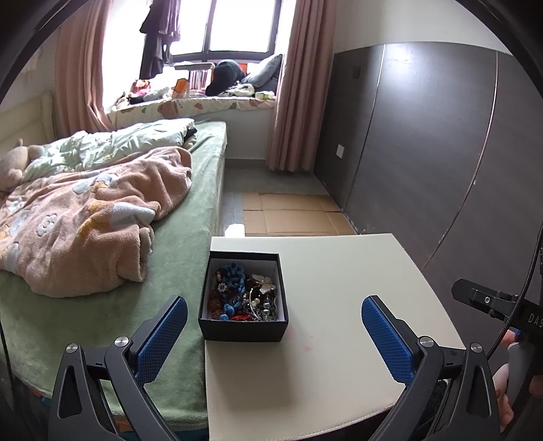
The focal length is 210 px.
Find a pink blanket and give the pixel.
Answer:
(85, 217)

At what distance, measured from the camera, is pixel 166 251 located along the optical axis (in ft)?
1.180

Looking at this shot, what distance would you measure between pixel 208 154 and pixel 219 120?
3.119 ft

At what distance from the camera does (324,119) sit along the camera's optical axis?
1567 mm

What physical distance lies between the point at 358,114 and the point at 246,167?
1065 millimetres

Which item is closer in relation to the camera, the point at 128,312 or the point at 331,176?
the point at 128,312

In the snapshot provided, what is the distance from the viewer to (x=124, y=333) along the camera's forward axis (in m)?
0.222

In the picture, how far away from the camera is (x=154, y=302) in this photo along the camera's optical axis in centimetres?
27.3

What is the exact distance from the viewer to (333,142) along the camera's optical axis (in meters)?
1.475

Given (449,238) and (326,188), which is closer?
(449,238)

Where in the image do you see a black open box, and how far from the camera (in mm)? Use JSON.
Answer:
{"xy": [242, 327], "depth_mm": 223}

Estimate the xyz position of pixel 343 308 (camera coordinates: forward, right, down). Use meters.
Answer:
(0.312, 0.115, 0.118)

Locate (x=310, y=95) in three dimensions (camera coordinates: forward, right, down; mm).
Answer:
(1376, 298, -1115)

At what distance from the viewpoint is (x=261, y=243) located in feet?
1.351

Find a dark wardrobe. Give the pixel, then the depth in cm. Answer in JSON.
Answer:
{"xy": [441, 152], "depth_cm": 56.8}

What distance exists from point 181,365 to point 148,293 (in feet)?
0.437

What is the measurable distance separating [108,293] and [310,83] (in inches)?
68.26

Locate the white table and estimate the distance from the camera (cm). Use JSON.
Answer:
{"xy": [339, 289], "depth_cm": 34.3}

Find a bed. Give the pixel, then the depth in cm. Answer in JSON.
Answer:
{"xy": [190, 237], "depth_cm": 40.0}

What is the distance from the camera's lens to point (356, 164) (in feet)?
3.928

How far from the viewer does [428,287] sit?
347 mm

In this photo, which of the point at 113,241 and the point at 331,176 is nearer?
the point at 113,241
